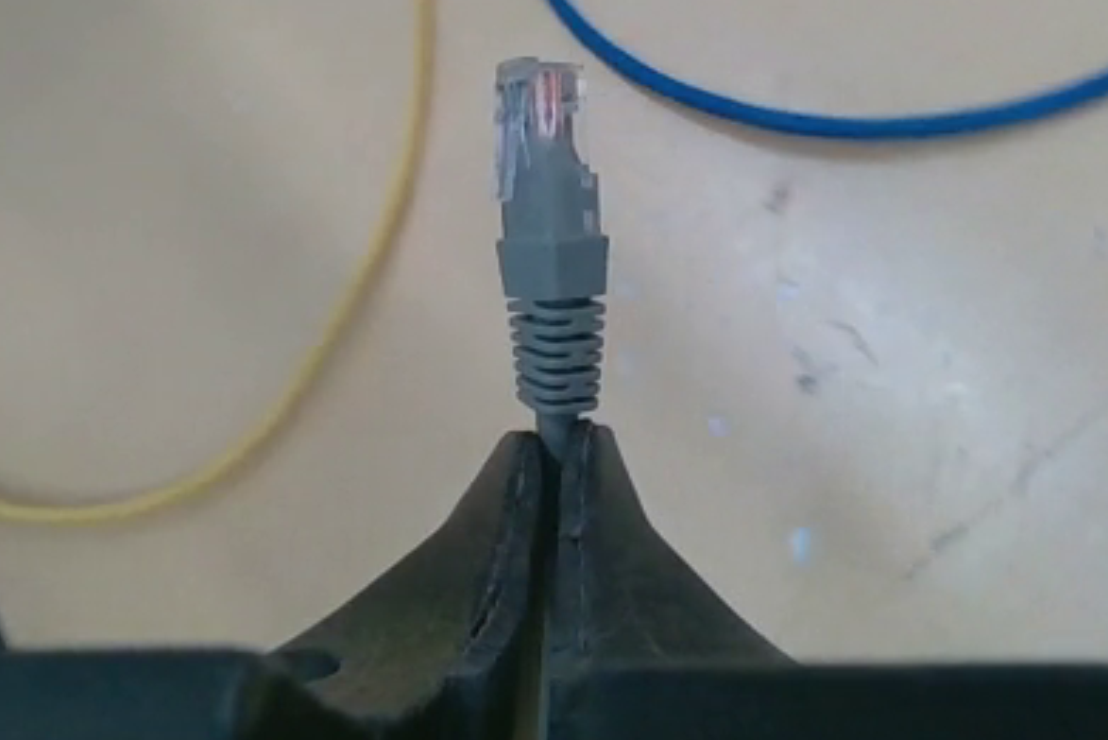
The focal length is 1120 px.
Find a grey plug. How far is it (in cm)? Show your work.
Pixel: (554, 245)
Endpoints: (500, 256), (607, 256)
Size in pixels = 607 - 500 = 107 px
Actual size ~ 1.3 cm
Distance = focal length * actual size / size in pixels = 1120 * 1.3 / 107 = 13.6 cm
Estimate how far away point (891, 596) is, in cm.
27.8
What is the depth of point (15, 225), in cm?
42.8
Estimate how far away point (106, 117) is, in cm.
42.5
